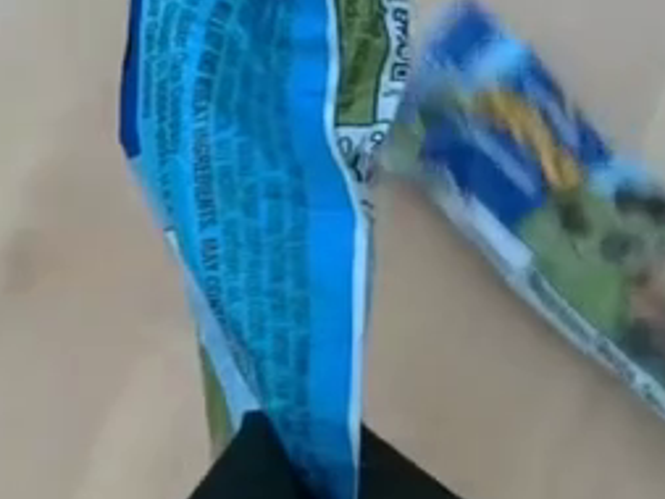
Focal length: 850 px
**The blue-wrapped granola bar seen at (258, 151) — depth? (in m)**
0.09m

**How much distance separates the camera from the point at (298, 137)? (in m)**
0.09m

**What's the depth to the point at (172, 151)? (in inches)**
4in

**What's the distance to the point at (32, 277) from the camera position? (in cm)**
23cm

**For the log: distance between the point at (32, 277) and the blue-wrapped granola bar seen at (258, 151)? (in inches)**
6in

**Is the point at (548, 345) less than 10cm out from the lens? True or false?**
false

